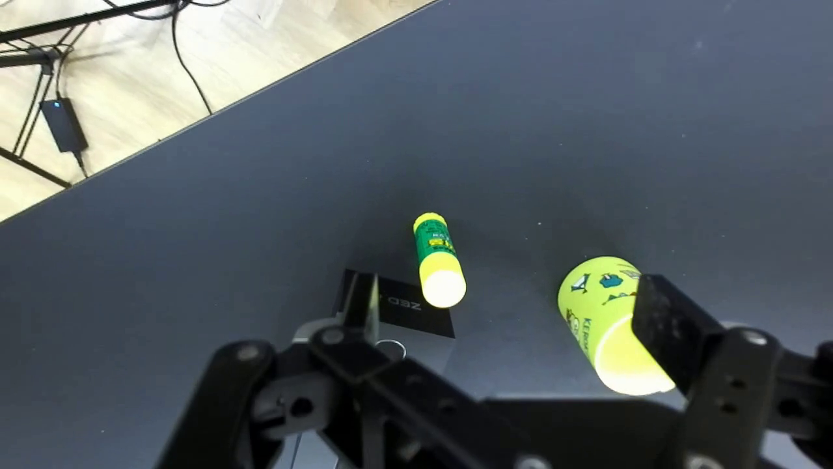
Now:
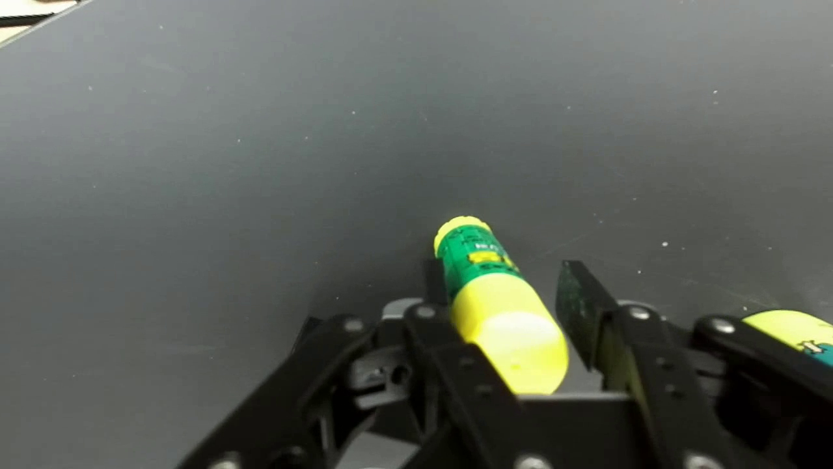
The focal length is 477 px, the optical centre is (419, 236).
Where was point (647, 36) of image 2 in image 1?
[523, 116]
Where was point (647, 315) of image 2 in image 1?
on the gripper
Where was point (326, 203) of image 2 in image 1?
[354, 208]
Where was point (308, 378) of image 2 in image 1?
on the gripper
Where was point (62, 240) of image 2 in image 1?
[209, 232]
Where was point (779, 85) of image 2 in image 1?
[595, 139]
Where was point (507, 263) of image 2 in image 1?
[446, 244]
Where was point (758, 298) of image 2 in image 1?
[591, 250]
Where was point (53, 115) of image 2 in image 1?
[205, 167]
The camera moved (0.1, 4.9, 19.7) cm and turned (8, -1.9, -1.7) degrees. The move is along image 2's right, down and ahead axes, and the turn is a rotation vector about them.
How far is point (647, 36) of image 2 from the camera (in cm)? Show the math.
In image 1: (523, 116)
Lens distortion: small
Without the rotation = (523, 116) rotated by (-8, 1.9, 1.7) degrees = (539, 187)
Parallax in y = 187 - 36 = 151 px
Pixels from centre = 187 - 236 = -49 px
Depth = (focal length · move down - pixels from centre · move ahead) / parallax = (477 · 4.9 - (-49) · 19.7) / 151 = (2337.3 - (-965.3)) / 151 = 3302.6 / 151 = 21.9 cm
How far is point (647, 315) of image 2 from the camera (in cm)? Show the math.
In image 1: it moves with the camera, so can't triangulate
Estimated depth ≈ 12.5 cm
